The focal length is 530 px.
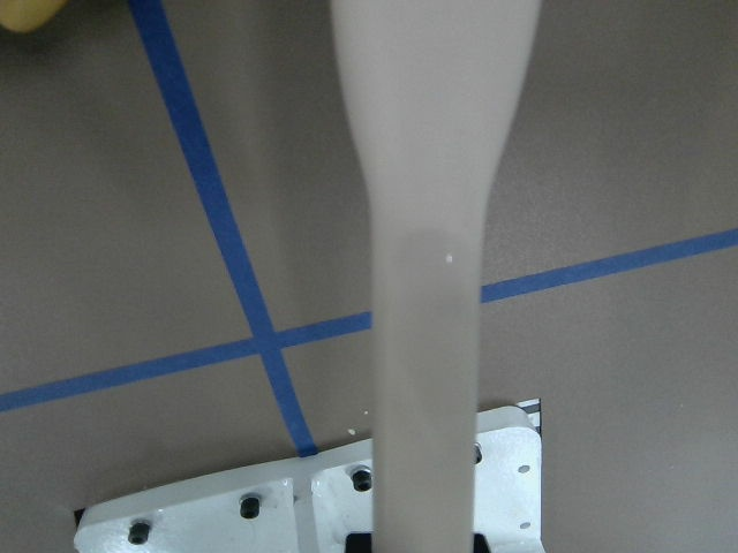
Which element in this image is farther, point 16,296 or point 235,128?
point 16,296

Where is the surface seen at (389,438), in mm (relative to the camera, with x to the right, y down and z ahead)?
(4, 37, 121)

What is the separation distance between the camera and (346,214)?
21.4 centimetres

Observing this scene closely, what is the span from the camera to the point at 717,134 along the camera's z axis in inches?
8.58

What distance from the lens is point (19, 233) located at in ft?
0.653

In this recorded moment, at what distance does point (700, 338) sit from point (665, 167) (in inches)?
4.38

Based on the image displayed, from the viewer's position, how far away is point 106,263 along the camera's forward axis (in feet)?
0.692

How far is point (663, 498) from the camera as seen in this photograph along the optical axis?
364mm

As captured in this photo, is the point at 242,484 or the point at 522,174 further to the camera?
the point at 242,484

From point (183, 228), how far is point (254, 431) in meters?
0.119

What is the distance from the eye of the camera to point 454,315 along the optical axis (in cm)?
11.4

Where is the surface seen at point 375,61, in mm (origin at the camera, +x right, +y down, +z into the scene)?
(1, -41, 104)

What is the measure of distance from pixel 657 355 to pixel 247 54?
25.1 centimetres

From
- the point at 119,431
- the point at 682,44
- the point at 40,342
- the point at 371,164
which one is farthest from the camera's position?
the point at 119,431

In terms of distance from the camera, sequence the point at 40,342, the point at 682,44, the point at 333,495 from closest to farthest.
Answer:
the point at 682,44
the point at 40,342
the point at 333,495

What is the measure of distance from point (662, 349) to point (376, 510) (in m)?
0.221

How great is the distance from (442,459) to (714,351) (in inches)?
9.53

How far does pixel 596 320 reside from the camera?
10.44 inches

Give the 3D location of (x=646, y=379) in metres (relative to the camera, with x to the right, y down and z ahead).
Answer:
(0.153, 0.058, 0.295)

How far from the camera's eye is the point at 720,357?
0.962 ft

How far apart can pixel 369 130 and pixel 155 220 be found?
126mm

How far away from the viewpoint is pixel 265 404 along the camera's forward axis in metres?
0.265

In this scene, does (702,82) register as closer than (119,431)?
Yes
